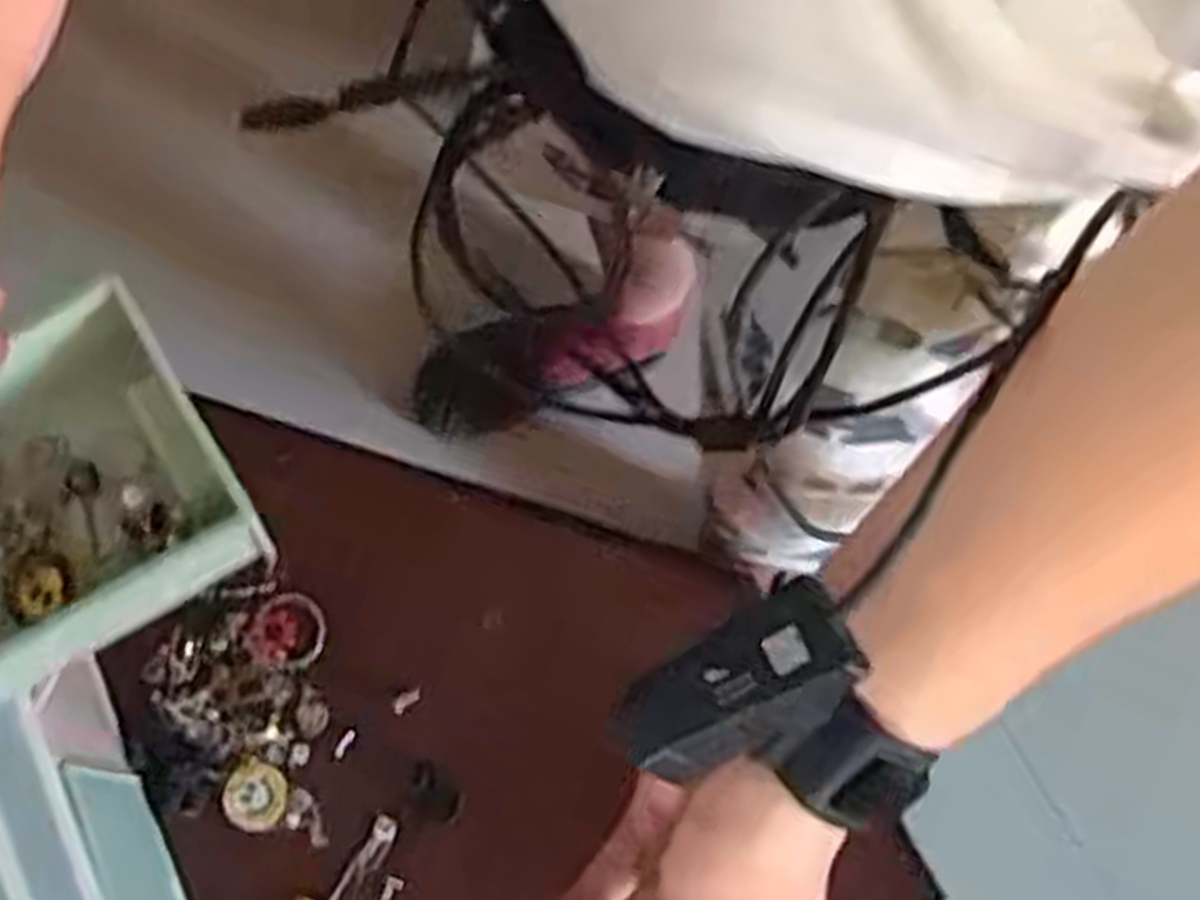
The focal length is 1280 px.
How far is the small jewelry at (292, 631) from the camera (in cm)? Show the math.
Endpoints: (247, 631), (327, 631)
True span ≈ 3.9 cm
Apparent span = 327 − 247 = 80 px
Depth = focal length × true span / apparent span = 1280 × 3.9 / 80 = 62.4 cm
